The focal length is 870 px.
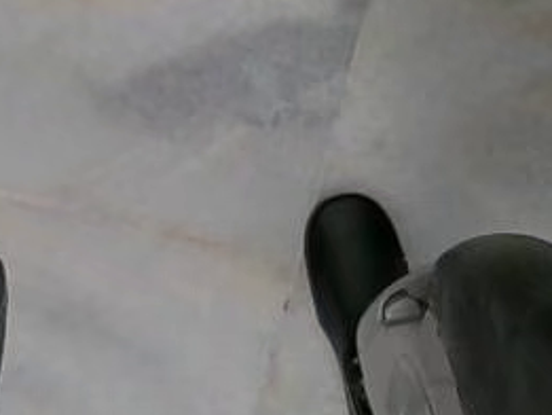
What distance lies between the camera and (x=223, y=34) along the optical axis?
0.634 metres

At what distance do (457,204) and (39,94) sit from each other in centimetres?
32.0

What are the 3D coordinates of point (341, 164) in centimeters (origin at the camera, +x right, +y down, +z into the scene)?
(4.6, -3.1, 64.2)

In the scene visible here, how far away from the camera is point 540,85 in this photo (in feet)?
2.110

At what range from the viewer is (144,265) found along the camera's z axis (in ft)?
2.109

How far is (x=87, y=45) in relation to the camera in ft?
2.077

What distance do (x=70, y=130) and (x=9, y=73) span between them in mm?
64

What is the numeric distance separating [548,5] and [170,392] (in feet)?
1.292

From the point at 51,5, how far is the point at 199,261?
0.730 feet

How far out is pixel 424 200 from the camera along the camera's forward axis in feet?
2.115

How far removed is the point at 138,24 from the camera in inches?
24.91

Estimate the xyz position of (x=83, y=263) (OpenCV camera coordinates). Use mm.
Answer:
(-147, 43, 642)

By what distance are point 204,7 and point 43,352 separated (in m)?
0.289

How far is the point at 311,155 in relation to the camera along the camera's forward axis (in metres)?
0.641

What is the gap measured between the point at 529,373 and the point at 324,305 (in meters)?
0.555

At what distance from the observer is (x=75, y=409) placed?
2.128 feet

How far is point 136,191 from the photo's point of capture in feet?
2.100

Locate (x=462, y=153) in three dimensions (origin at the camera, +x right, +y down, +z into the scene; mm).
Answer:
(132, -38, 644)
